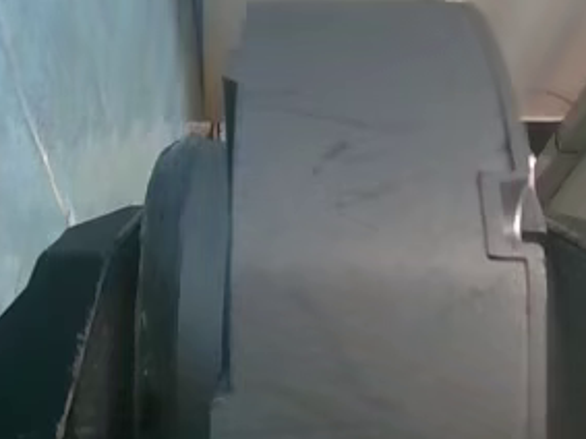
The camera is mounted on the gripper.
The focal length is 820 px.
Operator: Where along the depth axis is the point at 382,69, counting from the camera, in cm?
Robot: It's 9.1 centimeters away.
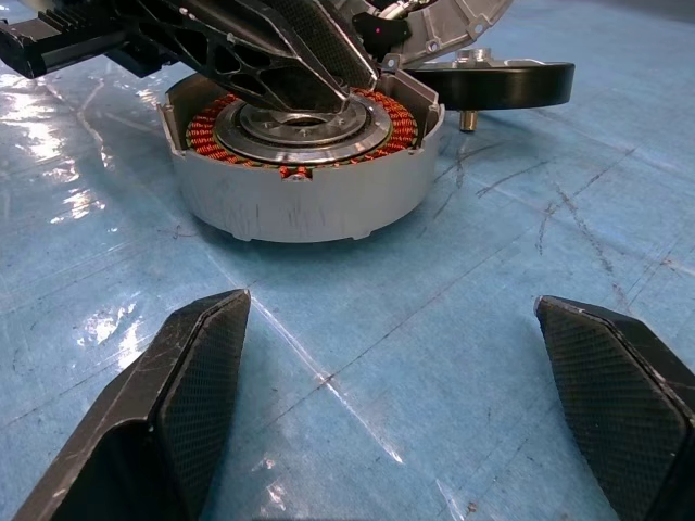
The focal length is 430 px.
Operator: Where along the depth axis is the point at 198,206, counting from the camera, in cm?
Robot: It's 12.5 centimeters away.
